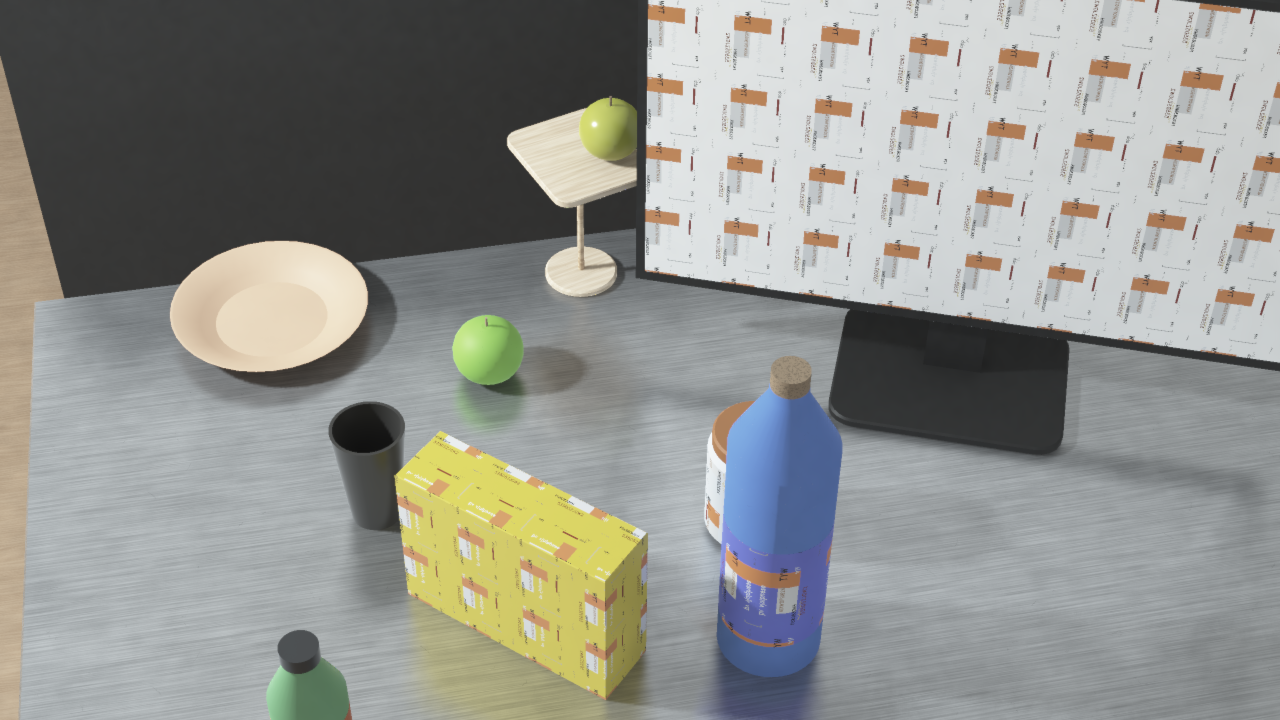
Work out how far the monitor @ 971,188 is from the camera's viewpoint. I need it in centimeters. Tell me briefly.
=> 169 centimeters from the camera.
Relative to the camera, is the plate @ 268,306 farther off than the surface at 1109,147? (yes/no)
=> Yes
Compute the depth of the box @ 524,563 in camera coordinates. I need it in centimeters. Tell me briefly.
=> Looks like 153 centimeters.
Distance of the cup @ 369,460 from the lens? I need it in centimeters. Answer in a sentence.
=> The depth is 164 centimeters.
How much distance separates the camera from the surface at 342,478? I need it in centimeters. Tell me briefly.
=> 168 centimeters from the camera.
